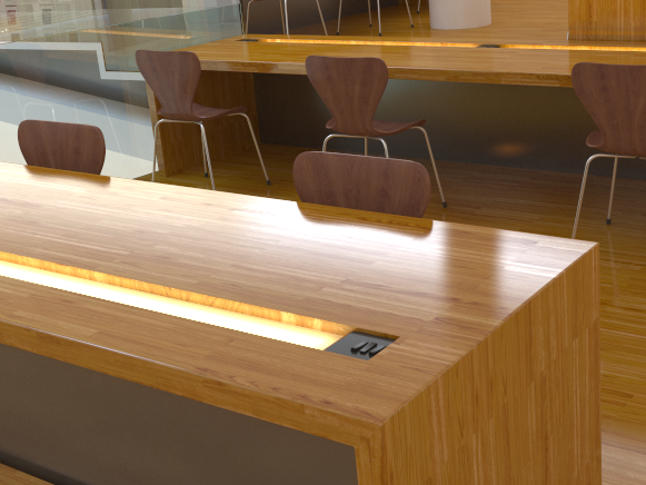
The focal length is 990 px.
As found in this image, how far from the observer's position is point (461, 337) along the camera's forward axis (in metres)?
1.54

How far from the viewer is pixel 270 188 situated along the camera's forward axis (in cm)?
466

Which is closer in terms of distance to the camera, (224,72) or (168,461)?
(168,461)

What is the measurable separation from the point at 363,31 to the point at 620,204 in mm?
3355

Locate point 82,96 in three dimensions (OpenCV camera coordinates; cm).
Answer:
(-113, -69, 474)

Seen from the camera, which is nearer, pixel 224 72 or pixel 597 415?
pixel 597 415

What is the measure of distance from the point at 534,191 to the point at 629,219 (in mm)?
551

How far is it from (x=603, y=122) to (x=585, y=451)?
161 cm

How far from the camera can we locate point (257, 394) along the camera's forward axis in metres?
1.45

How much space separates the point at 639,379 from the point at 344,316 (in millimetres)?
1243

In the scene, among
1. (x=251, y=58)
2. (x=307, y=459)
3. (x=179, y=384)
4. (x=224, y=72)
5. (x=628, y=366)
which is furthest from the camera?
(x=224, y=72)

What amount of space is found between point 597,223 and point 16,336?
101 inches

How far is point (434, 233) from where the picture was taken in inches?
79.3

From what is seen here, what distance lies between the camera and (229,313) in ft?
5.84

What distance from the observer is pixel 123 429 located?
1.70m

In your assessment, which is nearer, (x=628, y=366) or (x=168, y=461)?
(x=168, y=461)

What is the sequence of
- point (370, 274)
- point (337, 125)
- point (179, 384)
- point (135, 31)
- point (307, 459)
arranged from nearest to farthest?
1. point (307, 459)
2. point (179, 384)
3. point (370, 274)
4. point (337, 125)
5. point (135, 31)

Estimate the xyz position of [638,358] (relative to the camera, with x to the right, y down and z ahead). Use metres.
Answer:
(0.88, 0.32, 2.69)

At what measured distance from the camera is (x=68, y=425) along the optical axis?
5.89 ft

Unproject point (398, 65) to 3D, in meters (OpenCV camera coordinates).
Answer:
(0.31, -0.73, 4.02)

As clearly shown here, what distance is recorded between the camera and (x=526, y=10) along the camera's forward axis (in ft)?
24.0

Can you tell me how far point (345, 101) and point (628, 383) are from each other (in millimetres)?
1734

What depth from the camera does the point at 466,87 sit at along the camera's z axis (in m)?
4.64
